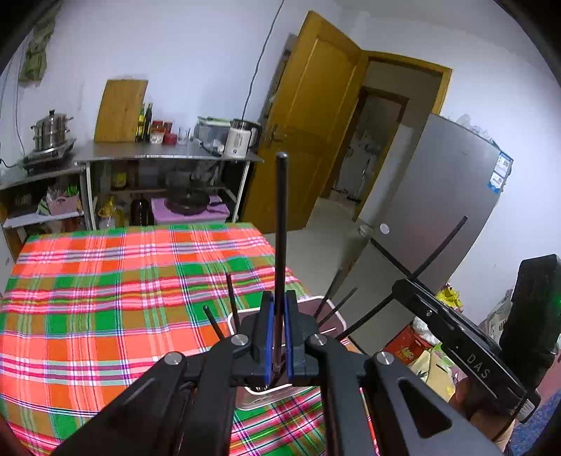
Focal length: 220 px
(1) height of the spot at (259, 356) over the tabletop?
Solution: Its height is 263 millimetres.
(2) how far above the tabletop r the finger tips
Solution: The drop is 240 millimetres.
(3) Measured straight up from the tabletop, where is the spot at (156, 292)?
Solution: It's 0 millimetres up.
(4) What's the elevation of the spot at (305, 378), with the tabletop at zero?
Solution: It's 267 millimetres up.
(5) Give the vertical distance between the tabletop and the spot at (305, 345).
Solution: Its height is 268 millimetres.
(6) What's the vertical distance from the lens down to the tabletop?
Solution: The camera is at 337 millimetres.
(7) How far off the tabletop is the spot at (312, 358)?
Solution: It's 268 millimetres up.
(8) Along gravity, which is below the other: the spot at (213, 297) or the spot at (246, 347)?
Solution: It's the spot at (213, 297).
